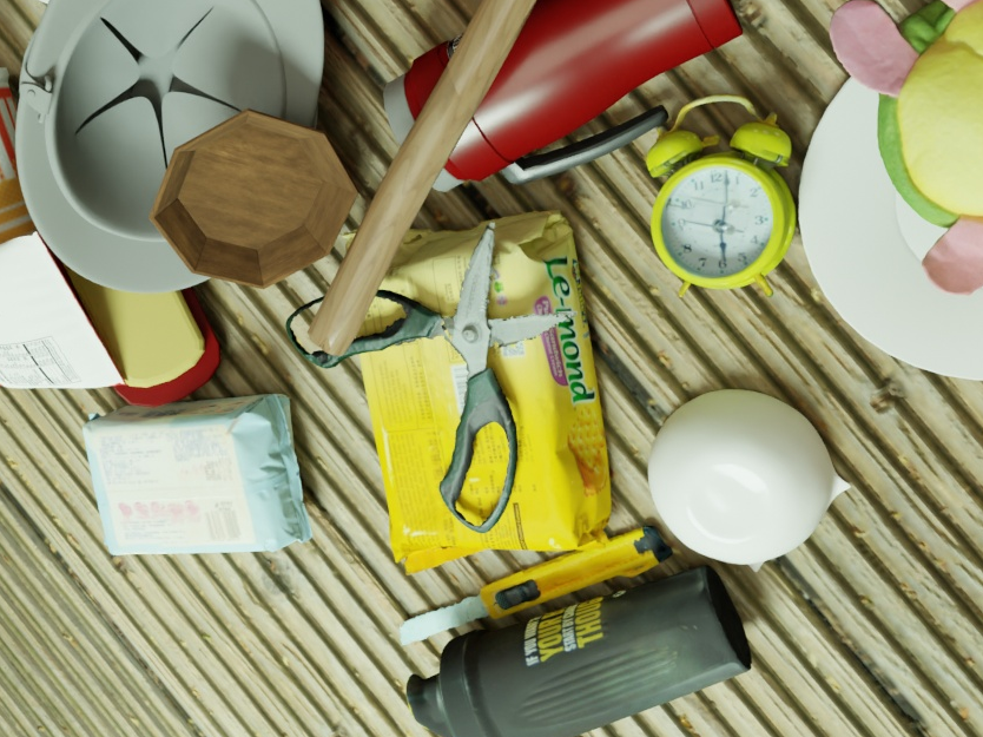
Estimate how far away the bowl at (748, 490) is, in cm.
67.8
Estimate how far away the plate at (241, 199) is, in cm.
70.8
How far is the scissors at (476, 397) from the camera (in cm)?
68.4
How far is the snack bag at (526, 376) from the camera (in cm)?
72.1
